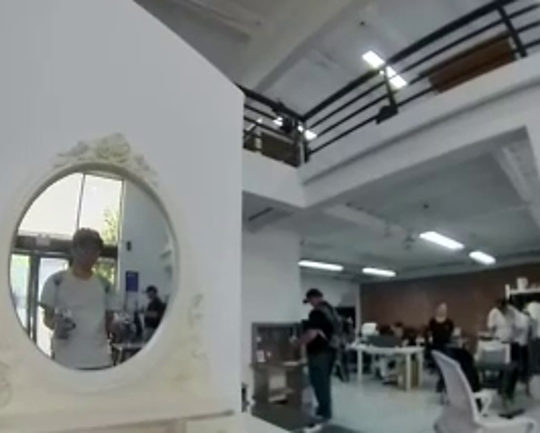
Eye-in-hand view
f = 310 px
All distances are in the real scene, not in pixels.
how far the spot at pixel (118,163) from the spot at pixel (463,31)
350.1 cm.
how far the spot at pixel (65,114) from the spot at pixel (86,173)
21.5 cm.
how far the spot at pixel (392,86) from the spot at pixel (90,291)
376.0 cm.
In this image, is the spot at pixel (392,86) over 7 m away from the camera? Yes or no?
No.
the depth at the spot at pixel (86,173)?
95.4 cm.
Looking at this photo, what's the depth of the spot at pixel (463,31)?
276.4 cm.
